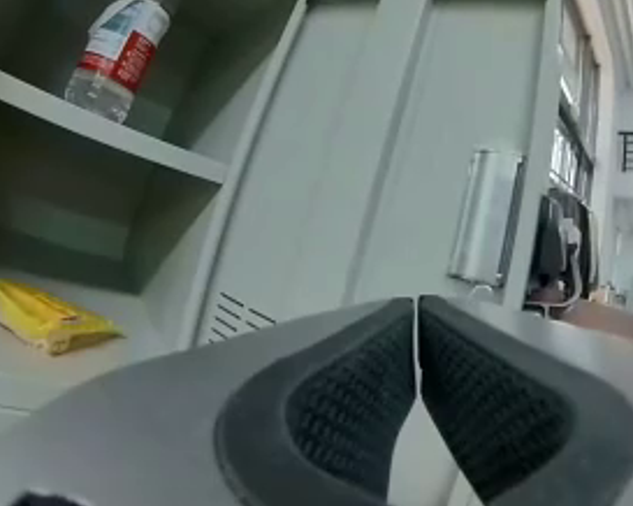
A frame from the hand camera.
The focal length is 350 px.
camera to the door at (395, 131) distance pls
Answer in millimeters. Return JSON.
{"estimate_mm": 248}
Tell me how far it is between the door at (395, 131) and point (267, 272). Answer in millimeters. Return JSON.
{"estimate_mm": 156}
Does point (522, 363) or point (529, 1) sit farther from the camera? Return JSON.
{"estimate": "point (529, 1)"}
Tell me the distance from the camera to point (267, 272). Answer in millimeters. Return JSON.
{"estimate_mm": 306}
is point (360, 189) further away than 130 mm from cam
Return JSON.
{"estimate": true}
